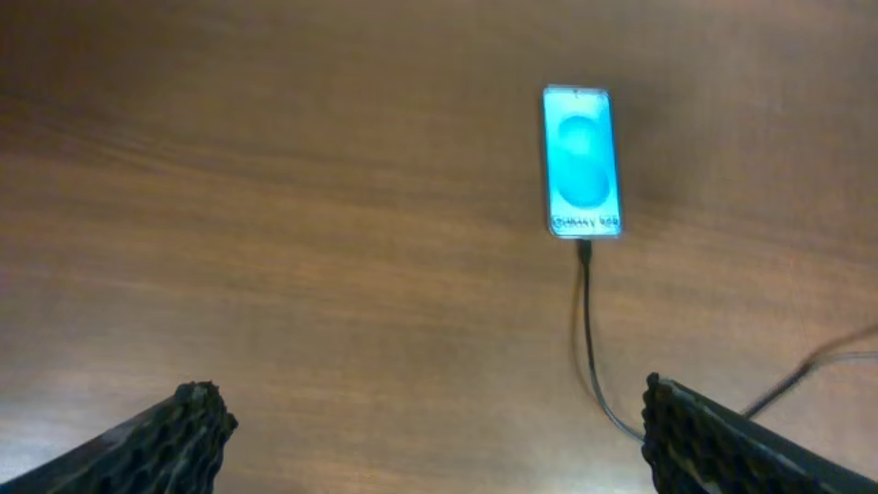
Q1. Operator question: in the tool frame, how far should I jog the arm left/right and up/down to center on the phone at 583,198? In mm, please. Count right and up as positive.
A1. [135, -71]

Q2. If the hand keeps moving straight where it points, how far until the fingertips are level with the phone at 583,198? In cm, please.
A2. 32.8

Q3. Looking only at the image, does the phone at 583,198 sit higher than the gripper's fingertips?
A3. yes

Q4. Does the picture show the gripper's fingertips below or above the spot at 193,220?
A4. below

